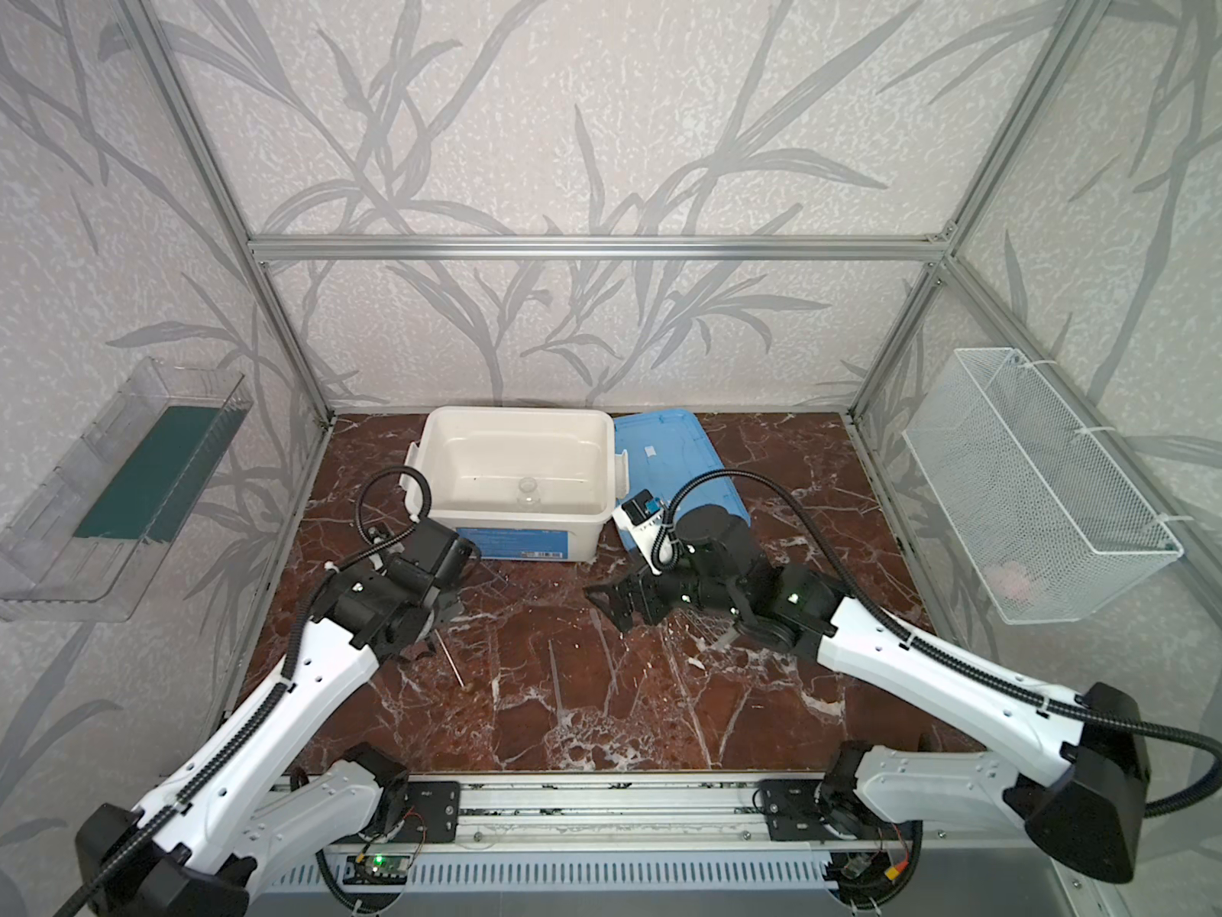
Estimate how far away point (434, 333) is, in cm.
112.7
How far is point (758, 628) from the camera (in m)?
0.539
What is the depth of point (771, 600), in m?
0.537
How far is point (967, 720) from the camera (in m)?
0.456
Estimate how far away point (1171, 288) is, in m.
0.638
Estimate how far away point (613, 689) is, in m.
0.863
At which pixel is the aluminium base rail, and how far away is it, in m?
(716, 814), 0.786 m
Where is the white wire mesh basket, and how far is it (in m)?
(1052, 524), 0.642 m
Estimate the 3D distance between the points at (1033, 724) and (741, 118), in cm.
82.4
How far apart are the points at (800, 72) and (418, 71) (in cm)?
53.7
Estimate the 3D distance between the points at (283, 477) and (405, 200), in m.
0.585
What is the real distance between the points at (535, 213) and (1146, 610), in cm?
98.6
